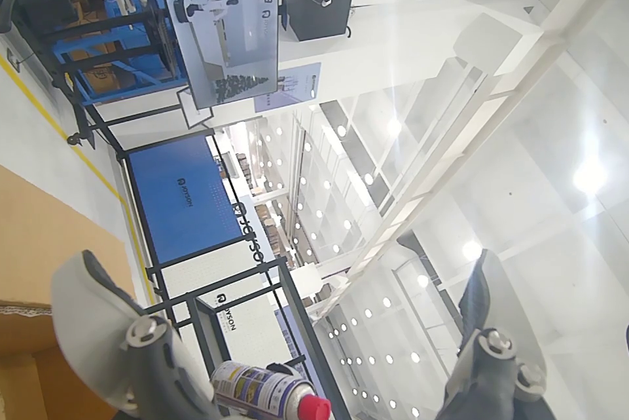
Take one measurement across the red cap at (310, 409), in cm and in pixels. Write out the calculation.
Physical size ~ 3.9 cm
Edge pixels: (299, 406), (329, 414)
Apparent size = sqrt((329 - 299)**2 + (414 - 406)**2) = 31 px
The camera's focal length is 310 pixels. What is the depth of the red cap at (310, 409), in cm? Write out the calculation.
Distance = focal length * physical size / apparent size = 310 * 3.9 / 31 = 39.0 cm
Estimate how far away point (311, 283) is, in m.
6.030
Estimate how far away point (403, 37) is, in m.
3.690
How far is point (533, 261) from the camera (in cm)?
463.6
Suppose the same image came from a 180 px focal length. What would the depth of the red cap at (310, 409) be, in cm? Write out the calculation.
Distance = focal length * physical size / apparent size = 180 * 3.9 / 31 = 22.6 cm
